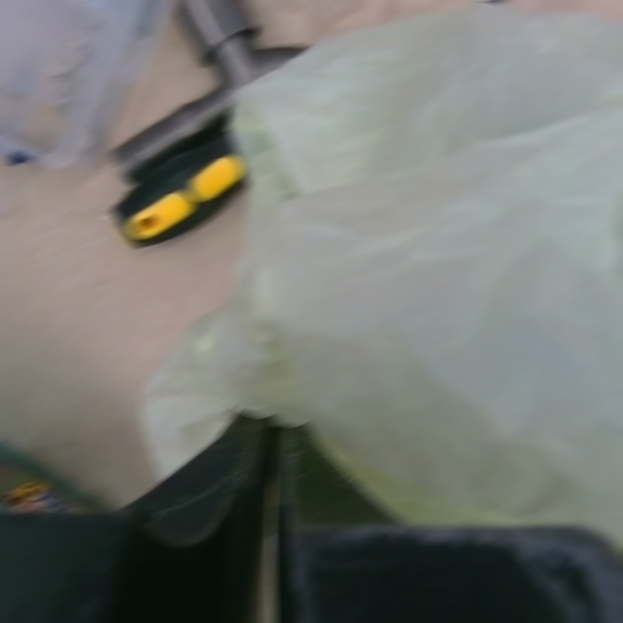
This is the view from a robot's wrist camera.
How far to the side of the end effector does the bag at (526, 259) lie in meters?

Right 0.074 m

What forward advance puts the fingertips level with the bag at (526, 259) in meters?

Around 0.043 m

